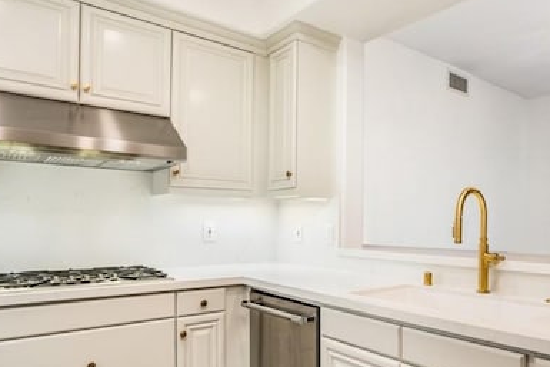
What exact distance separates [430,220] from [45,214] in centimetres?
275

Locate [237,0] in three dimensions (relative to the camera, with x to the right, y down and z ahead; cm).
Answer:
(-20, -110, 278)

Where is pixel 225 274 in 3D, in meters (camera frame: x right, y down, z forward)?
(-0.26, 0.52, 2.42)

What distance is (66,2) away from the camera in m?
2.32

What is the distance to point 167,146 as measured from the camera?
2285 millimetres

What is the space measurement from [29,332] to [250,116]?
1.62 meters

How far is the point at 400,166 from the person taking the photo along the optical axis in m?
3.33

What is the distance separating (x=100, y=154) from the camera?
2.23 m

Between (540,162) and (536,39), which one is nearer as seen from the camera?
(536,39)

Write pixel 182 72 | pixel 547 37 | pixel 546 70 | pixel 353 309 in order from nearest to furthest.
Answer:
pixel 353 309 < pixel 182 72 < pixel 547 37 < pixel 546 70

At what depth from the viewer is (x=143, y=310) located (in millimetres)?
2089

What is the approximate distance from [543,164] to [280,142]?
11.1 ft

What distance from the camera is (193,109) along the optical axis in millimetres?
2618

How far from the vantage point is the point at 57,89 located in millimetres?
2264

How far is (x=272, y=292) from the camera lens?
2082mm

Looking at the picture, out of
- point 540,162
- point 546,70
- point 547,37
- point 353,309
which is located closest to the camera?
point 353,309

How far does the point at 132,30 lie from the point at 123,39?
7 cm

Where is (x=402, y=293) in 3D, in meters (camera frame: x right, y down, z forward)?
(0.61, 0.52, 1.92)

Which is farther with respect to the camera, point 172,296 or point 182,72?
point 182,72

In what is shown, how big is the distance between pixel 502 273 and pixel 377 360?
0.67 meters

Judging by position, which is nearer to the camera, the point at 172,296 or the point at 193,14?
the point at 172,296

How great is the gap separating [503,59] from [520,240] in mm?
2124

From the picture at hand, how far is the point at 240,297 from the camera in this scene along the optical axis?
2.34 metres
